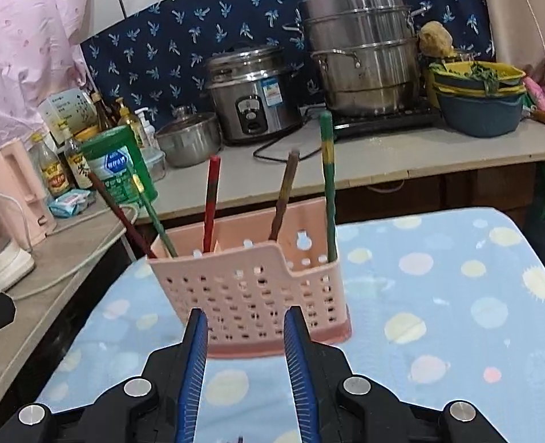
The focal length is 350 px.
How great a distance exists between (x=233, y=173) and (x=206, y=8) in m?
0.64

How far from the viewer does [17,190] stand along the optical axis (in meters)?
0.64

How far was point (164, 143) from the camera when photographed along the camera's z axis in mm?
933

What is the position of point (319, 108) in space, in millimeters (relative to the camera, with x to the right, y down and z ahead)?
(162, -382, 1157)

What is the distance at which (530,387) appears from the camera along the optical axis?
24.2cm

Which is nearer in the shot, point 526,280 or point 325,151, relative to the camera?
point 325,151

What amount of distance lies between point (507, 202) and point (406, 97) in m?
0.37

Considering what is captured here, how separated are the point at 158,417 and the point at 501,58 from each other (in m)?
1.22

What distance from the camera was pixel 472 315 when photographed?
0.34 m

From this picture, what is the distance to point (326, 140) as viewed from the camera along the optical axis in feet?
0.83

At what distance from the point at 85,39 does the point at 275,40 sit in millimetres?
756

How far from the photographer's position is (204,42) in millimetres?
1088

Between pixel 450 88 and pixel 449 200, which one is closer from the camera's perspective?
pixel 450 88

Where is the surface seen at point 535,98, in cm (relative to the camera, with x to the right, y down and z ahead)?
(80.5, -37.6, 80.6)

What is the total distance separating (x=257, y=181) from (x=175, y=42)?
2.347 ft

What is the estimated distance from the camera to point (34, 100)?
3.104 ft

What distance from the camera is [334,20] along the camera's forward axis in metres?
0.71

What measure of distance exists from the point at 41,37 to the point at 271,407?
4.057 ft

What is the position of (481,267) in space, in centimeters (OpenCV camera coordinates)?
(27.4, 5.7, 40.2)

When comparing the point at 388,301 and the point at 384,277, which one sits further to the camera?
the point at 384,277

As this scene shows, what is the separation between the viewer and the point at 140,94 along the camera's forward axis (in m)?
1.23

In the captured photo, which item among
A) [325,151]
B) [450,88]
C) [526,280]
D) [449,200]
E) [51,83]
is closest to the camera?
[325,151]

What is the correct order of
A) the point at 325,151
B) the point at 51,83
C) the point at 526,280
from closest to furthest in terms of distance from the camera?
1. the point at 325,151
2. the point at 526,280
3. the point at 51,83
